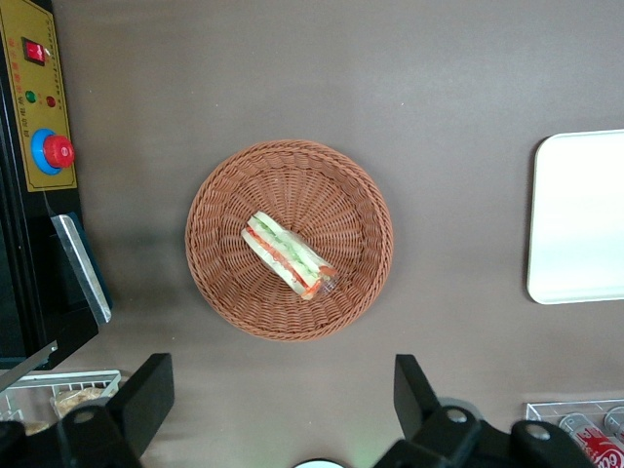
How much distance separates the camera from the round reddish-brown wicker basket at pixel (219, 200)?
Maybe 54.9 centimeters.
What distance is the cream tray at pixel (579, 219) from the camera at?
Roughly 58.0 centimeters from the viewpoint.
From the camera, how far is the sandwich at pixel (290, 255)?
Maybe 49.7 centimeters.
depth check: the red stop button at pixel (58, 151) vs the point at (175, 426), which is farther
The point at (175, 426) is farther.
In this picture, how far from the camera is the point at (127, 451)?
Approximately 8.5 centimeters.
